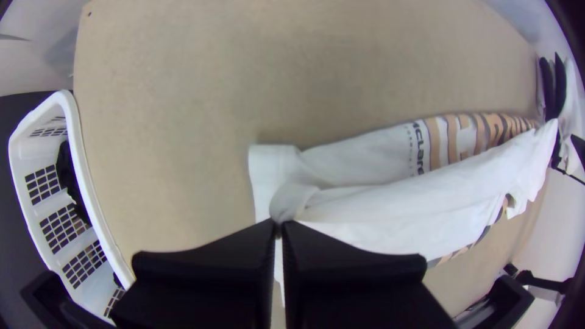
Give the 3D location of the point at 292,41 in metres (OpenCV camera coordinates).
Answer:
(0.013, -0.110, 0.157)

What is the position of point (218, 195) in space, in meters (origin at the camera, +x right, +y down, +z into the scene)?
(-0.056, 0.026, 0.193)

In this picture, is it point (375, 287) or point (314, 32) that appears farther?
point (314, 32)

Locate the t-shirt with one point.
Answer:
(390, 211)

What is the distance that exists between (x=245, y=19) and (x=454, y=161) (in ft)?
0.859

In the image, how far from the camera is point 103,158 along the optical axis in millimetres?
181

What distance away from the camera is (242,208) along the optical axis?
0.197 metres

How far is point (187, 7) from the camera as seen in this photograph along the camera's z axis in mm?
144

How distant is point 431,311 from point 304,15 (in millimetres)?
207

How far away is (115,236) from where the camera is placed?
0.686ft

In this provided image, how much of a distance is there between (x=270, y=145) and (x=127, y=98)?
15.7 centimetres

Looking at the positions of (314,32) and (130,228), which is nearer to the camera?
(314,32)

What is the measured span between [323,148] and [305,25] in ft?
0.369

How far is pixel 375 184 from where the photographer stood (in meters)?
0.181

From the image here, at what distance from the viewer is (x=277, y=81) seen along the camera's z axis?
167 millimetres

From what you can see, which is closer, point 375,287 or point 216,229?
point 375,287

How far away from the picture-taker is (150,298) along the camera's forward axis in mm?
34

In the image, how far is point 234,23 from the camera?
151 millimetres
